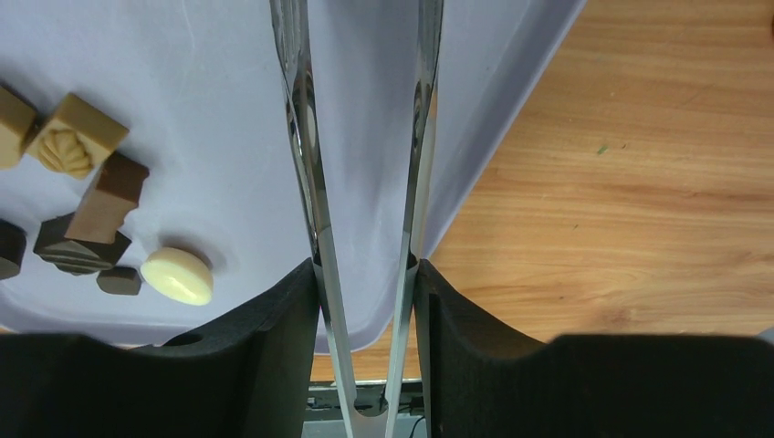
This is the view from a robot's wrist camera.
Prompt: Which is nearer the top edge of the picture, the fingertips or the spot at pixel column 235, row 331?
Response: the fingertips

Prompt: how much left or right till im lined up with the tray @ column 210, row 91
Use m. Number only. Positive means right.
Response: -0.053

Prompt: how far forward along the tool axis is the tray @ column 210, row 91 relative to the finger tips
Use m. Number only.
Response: 0.037

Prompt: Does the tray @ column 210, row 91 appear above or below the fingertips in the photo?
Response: above

